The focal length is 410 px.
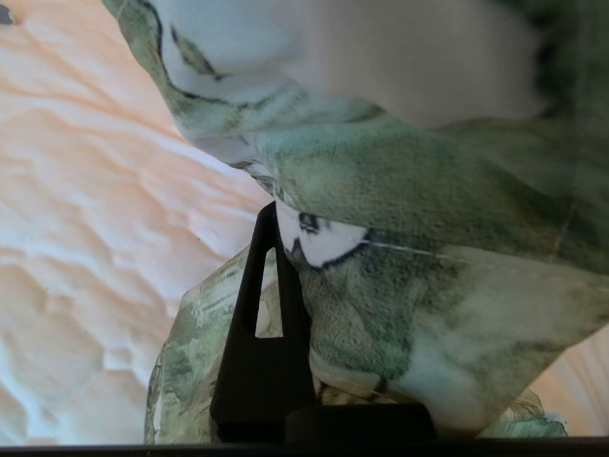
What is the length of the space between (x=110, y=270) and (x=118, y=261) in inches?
0.41

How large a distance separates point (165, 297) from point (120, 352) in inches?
2.23

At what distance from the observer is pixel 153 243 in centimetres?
35.5

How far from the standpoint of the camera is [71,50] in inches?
17.21

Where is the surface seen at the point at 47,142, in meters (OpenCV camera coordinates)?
(-0.246, -0.082, 0.369)

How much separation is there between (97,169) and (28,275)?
0.382 feet

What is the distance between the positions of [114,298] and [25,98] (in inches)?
9.33

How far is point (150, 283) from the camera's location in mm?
337

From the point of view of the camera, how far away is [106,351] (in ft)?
0.98

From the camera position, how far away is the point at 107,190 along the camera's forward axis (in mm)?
364

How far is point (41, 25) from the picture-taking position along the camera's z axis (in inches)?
17.45

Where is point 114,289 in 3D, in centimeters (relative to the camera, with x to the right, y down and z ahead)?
(-15.8, 5.1, 32.5)

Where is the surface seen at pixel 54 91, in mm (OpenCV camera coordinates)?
(-260, -142, 402)

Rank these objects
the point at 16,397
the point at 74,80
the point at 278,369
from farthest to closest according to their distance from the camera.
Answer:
the point at 74,80 → the point at 16,397 → the point at 278,369

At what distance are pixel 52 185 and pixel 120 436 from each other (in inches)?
8.84

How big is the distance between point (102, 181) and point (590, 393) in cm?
51.3

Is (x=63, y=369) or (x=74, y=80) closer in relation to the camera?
(x=63, y=369)

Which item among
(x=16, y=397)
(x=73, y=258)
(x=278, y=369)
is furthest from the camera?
(x=73, y=258)

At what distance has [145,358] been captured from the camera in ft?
0.99

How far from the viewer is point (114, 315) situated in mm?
315

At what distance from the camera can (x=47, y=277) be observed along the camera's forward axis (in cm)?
31.2

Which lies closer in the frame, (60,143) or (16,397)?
(16,397)

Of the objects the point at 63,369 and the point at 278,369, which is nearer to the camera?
the point at 278,369
